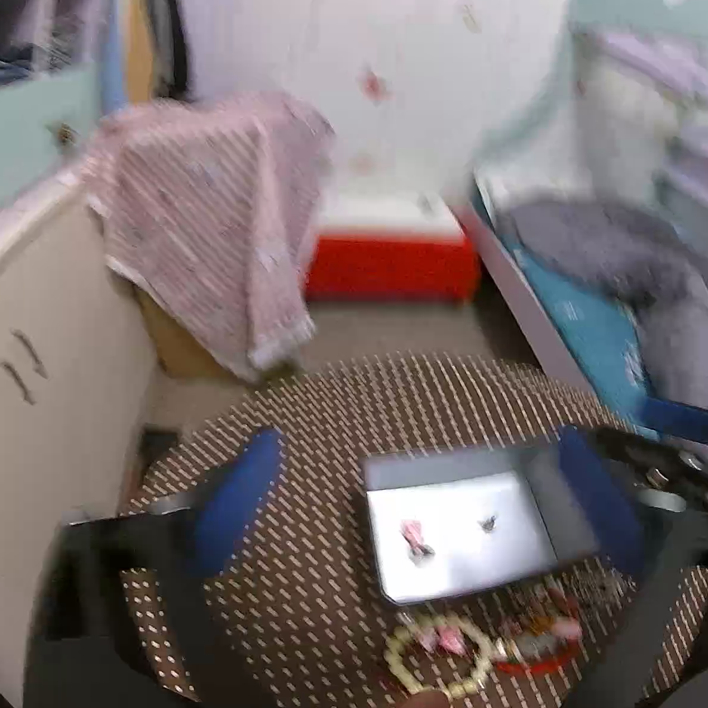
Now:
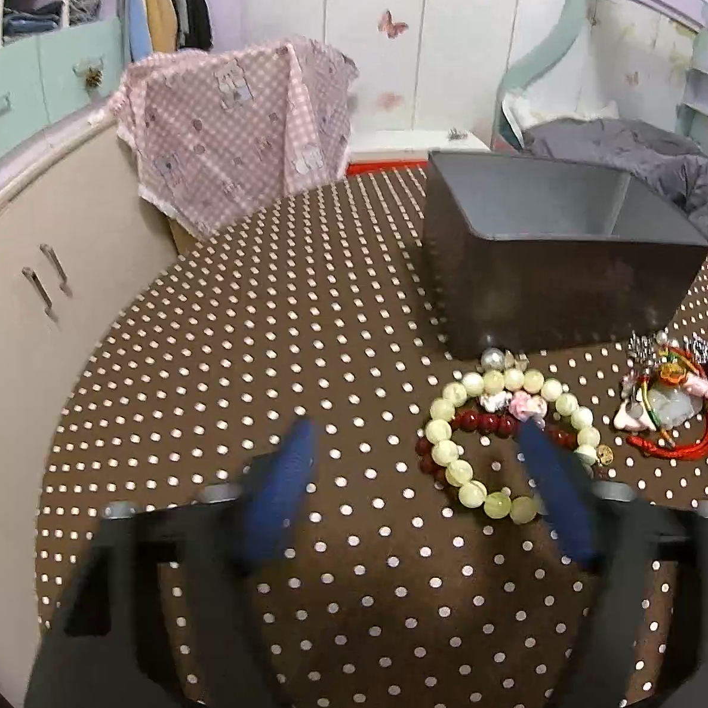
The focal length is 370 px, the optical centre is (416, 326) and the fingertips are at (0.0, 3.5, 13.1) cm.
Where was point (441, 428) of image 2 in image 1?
[395, 658]
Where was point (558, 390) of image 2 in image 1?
[469, 626]
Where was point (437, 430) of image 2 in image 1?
[393, 659]
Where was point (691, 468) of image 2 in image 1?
[544, 679]
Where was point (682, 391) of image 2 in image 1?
[548, 633]
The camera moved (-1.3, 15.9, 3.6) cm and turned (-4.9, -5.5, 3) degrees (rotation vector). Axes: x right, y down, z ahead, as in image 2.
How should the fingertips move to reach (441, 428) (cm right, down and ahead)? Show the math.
In image 1: (395, 658)
Lens distortion: too large to triangulate
Depth by eye ≈ 13.8 cm
Right of the camera = (x - centre x) * depth / focal length = (441 - 416) * 13.8 / 370 = 0.9 cm
Down from the camera = (y - centre y) * depth / focal length = (428 - 326) * 13.8 / 370 = 3.8 cm
From the fingertips = (right, down, depth) - fingertips = (0.9, 3.8, 13.8) - (0.0, 3.5, 13.1) = (0.9, 0.3, 0.7) cm
Would closing now pinch that exact spot? maybe
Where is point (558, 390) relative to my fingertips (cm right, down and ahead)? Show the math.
In image 1: (469, 626)
Lens distortion: too large to triangulate
Depth by eye ≈ 14.9 cm
Right of the camera ≈ 6.1 cm
Down from the camera ≈ 2.8 cm
From the fingertips = (right, down, depth) - fingertips = (6.1, 2.8, 14.9) - (0.0, 3.5, 13.1) = (6.1, -0.7, 1.8) cm
Would closing now pinch that exact spot? no
